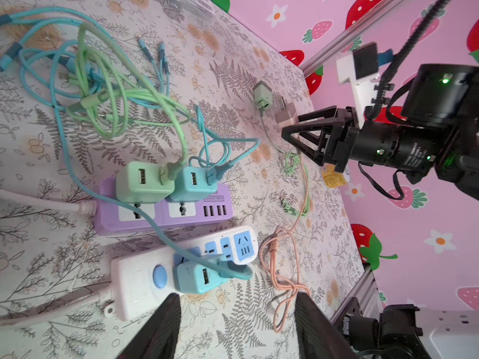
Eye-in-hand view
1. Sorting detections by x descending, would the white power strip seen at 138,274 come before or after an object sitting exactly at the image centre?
After
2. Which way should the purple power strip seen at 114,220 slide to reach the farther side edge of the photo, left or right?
Right
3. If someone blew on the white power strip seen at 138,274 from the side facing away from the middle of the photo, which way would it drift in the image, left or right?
Right
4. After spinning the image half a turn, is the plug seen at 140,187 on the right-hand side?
Yes
